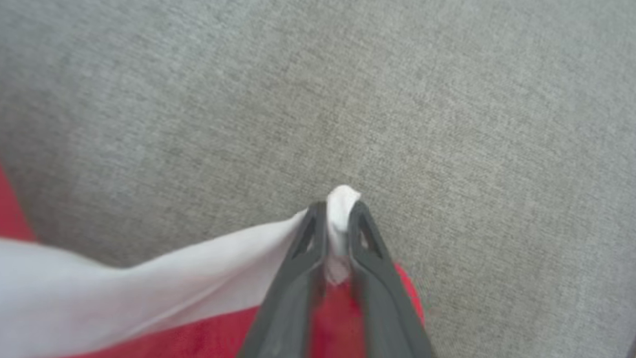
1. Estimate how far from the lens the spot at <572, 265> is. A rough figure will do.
The image puts the spot at <572, 265> at a depth of 11 centimetres.
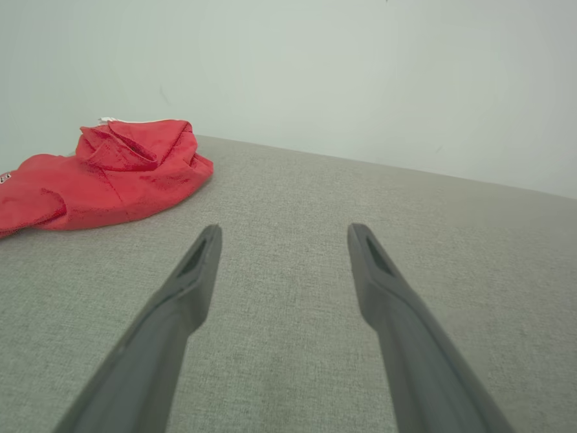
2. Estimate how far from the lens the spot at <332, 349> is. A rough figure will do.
The image puts the spot at <332, 349> at a depth of 21 centimetres.
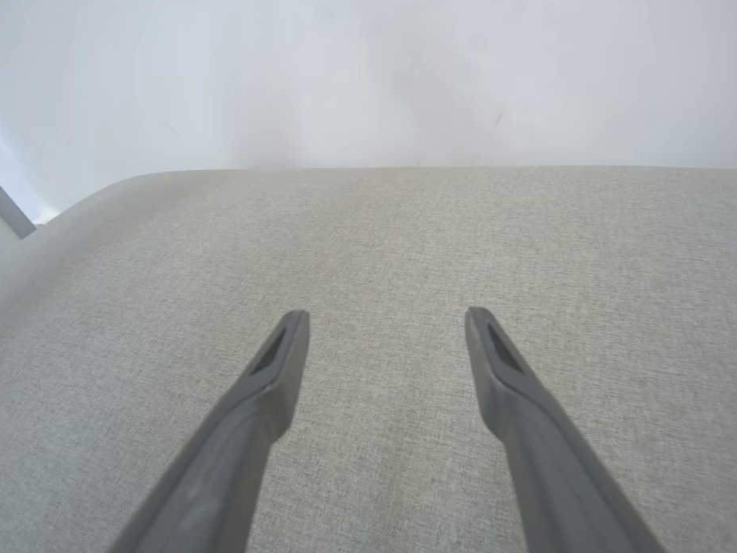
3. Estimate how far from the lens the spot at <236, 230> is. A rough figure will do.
The image puts the spot at <236, 230> at a depth of 39 centimetres.
